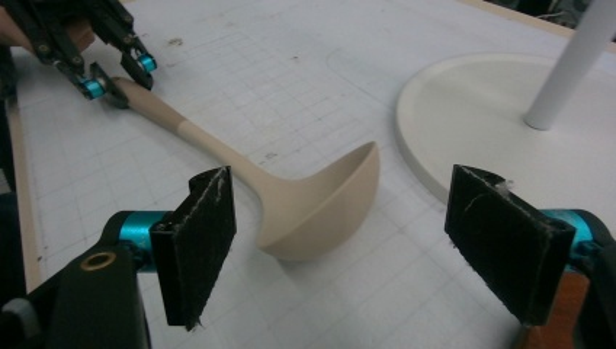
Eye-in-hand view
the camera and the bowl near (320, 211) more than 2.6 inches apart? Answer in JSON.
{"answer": true}

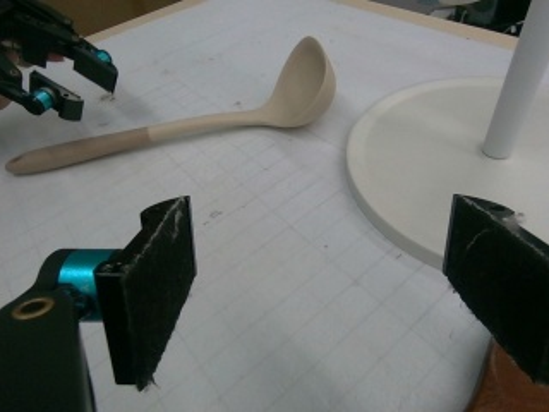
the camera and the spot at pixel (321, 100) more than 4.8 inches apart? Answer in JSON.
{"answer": true}

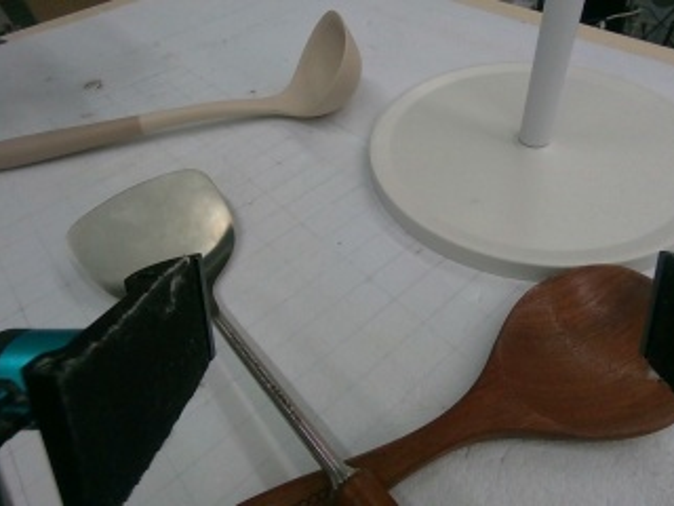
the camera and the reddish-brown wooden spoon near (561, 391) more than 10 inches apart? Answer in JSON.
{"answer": false}

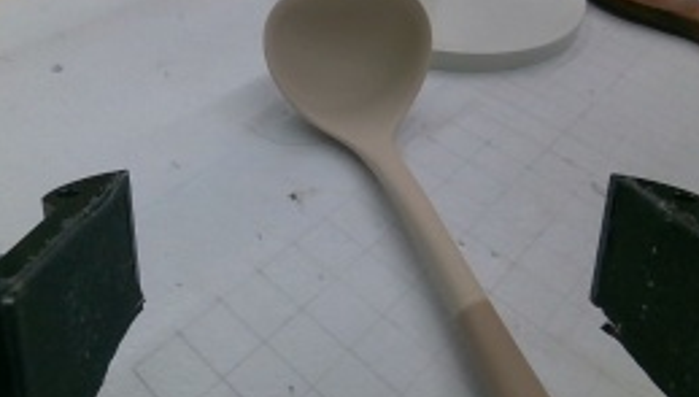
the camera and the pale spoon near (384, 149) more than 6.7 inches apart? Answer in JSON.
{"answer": true}

